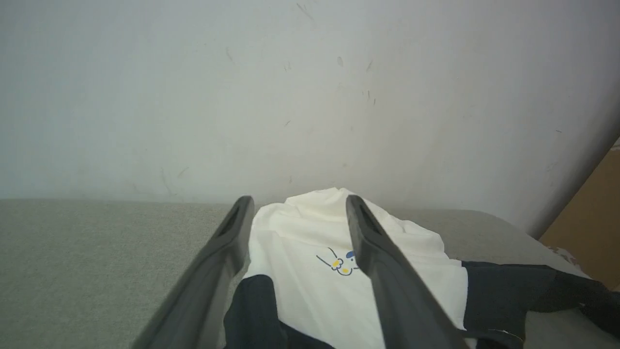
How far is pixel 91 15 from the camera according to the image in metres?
0.345

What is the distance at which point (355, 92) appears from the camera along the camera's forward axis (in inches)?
19.59

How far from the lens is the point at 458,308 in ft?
0.861

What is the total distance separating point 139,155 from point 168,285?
31.6cm

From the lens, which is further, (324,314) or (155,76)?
(155,76)

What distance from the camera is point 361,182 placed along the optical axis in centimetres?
60.5

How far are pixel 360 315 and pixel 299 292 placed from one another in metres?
0.066

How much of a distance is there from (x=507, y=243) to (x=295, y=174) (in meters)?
0.454

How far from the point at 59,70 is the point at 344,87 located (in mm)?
486

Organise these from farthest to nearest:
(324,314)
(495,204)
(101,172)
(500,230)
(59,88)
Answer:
(495,204) → (500,230) → (101,172) → (59,88) → (324,314)

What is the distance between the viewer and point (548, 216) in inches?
35.03

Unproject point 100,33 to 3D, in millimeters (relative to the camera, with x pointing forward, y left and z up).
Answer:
(358, 322, 210)

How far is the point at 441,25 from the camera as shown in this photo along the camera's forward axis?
0.475 meters

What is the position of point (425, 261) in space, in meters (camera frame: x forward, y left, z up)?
(0.333, -0.163, -0.130)

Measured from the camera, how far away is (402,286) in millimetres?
63

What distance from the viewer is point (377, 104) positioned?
522 millimetres

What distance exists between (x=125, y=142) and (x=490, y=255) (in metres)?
0.680

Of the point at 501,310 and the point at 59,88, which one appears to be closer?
the point at 501,310

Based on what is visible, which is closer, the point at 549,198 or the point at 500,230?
the point at 500,230

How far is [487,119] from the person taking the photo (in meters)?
0.609

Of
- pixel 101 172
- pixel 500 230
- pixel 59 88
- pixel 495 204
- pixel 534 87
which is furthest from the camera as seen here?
pixel 495 204

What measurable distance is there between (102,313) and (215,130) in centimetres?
33.3

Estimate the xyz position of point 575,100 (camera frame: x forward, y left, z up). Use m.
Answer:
(0.651, -0.770, 0.197)
